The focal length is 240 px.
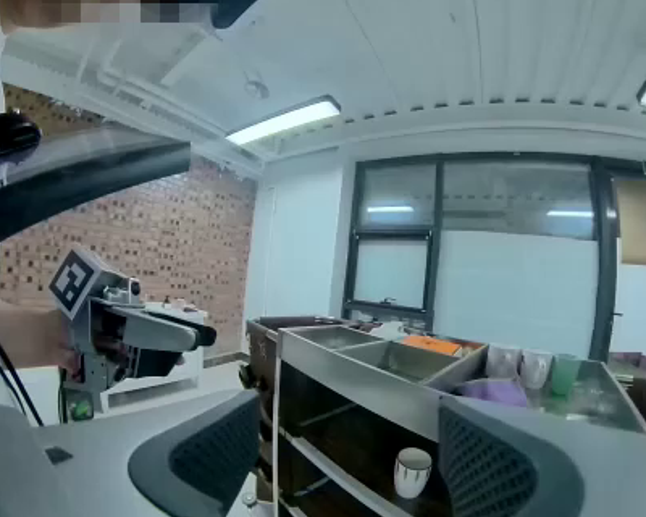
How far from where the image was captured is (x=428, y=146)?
2.108m

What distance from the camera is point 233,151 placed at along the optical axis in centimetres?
276.0

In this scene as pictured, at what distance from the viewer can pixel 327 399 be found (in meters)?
0.735

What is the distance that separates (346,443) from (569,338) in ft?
7.327

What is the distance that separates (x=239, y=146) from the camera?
2.778m

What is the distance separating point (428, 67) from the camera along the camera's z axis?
147.4cm

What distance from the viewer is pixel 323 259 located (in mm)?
2523

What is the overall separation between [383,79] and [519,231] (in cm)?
177.3

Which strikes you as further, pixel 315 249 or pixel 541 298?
pixel 315 249

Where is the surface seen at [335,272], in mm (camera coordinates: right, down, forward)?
(121, 139, 2476)

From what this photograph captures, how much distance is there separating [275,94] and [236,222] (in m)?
1.532

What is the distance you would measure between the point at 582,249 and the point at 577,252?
5.8 cm

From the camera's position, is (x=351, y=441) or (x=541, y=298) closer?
(x=351, y=441)

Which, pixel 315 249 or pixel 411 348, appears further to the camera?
pixel 315 249

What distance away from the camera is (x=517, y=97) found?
4.771 feet

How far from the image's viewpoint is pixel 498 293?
184.6 cm

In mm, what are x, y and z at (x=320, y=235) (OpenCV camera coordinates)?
(-28, -247, 2576)

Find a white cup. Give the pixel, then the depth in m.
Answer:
[412, 474], 0.361 m
